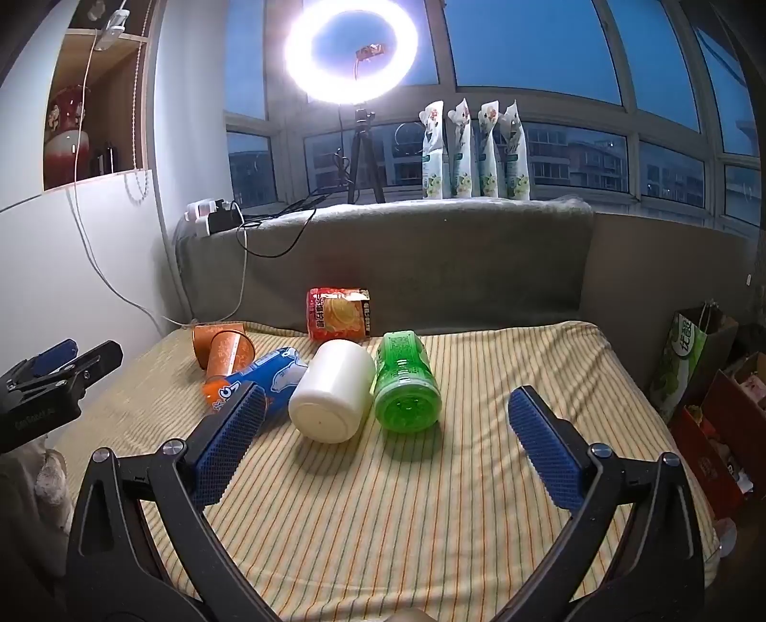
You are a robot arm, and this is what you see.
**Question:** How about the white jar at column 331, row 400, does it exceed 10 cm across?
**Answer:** no

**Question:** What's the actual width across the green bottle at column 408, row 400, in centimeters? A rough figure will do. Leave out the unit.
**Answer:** 6

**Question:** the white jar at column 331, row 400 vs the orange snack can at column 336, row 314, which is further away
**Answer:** orange snack can

